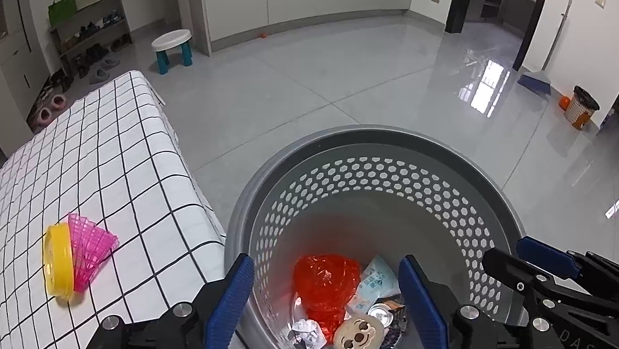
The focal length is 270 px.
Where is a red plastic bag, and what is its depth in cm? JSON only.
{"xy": [325, 280], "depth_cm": 32.9}
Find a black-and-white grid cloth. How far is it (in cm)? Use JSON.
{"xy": [109, 161], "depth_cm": 25.1}
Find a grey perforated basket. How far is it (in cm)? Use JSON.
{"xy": [361, 192], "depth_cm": 32.8}
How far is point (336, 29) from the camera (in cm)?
171.2
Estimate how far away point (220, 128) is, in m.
0.966
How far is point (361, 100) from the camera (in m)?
1.109
